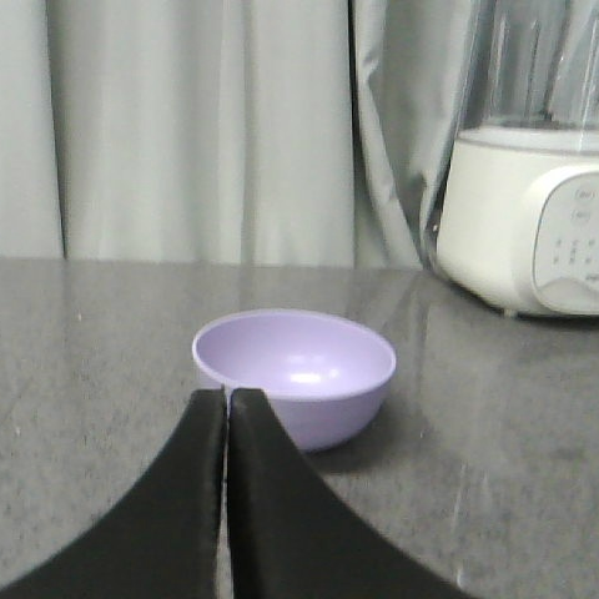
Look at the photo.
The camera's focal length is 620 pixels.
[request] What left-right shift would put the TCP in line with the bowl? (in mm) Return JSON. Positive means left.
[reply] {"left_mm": -54}
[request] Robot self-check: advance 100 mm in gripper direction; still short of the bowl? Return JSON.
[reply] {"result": true}
